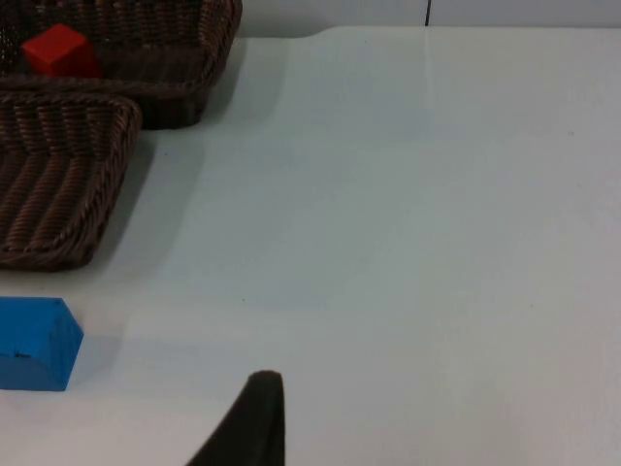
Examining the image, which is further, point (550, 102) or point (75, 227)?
point (550, 102)

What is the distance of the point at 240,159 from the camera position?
0.584 metres

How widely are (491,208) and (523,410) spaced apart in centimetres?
19.1

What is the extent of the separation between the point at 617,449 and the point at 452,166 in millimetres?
282

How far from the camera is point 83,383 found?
433 millimetres

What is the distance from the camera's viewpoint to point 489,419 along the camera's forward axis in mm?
404

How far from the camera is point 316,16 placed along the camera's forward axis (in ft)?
2.396

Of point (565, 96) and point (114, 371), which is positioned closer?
point (114, 371)

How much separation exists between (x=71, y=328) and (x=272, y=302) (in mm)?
150

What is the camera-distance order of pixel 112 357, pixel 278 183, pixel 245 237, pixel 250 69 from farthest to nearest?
1. pixel 250 69
2. pixel 278 183
3. pixel 245 237
4. pixel 112 357

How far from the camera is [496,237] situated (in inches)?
19.98

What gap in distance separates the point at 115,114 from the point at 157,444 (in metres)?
0.299

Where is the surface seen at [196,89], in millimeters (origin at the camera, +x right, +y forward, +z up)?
(-107, 561, 151)

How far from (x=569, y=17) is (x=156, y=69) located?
0.487m

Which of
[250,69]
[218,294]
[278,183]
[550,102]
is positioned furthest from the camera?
[250,69]

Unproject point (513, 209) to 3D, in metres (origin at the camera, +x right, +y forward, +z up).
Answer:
(0.181, 0.527, 0.036)

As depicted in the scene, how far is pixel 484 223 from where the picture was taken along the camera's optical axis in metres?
0.518

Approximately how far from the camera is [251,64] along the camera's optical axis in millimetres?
688

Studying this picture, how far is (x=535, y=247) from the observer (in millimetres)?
499

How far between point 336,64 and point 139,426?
456mm

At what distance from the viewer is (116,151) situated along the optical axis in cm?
50.1

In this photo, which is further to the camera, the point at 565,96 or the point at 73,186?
the point at 565,96

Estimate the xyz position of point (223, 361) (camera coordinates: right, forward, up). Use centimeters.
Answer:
(-6.4, 44.0, -8.3)
